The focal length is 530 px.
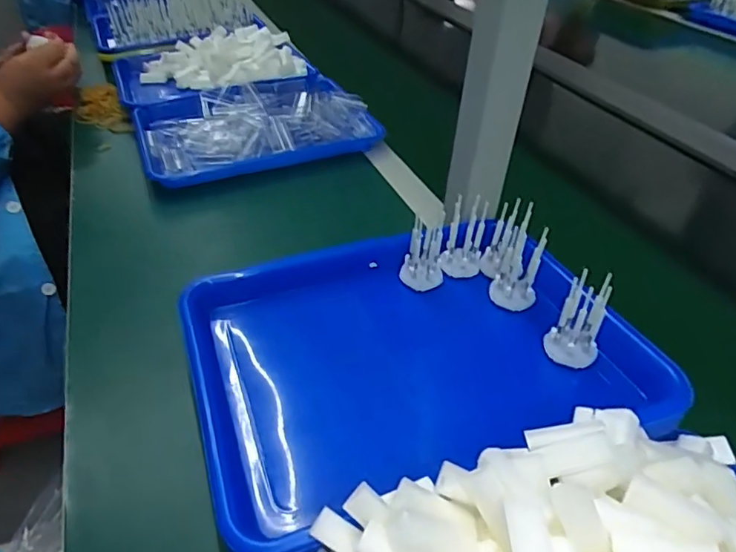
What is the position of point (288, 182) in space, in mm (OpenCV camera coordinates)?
(-109, -128, 725)

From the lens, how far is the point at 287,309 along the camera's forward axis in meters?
0.497

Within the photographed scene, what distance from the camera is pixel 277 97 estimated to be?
84.8 centimetres

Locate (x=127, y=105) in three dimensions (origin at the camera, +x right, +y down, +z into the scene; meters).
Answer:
(-0.391, -0.278, 0.836)

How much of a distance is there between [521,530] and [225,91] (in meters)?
0.781

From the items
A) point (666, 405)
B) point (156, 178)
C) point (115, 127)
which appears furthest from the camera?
point (115, 127)

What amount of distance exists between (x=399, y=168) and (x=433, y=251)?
333 mm

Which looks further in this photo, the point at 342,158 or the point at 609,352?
the point at 342,158

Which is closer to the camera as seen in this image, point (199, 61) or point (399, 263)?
point (399, 263)

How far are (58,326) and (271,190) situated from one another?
1.589 ft

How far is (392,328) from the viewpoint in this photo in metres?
0.520

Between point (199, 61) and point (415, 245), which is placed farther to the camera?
point (199, 61)

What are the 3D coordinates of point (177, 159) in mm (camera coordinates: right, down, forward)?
(-269, -165, 733)

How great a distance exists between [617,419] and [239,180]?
542mm

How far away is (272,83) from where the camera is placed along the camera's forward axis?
857mm

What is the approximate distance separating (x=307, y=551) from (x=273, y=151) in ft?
1.828

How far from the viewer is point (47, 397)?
0.957m

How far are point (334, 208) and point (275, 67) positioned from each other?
0.335 meters

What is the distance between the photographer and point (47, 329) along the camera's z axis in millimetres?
854

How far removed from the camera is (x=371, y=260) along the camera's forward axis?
1.664 ft

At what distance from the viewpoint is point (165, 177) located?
66.1 cm

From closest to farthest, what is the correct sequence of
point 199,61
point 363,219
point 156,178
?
point 156,178
point 363,219
point 199,61

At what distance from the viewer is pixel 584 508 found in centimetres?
29.5
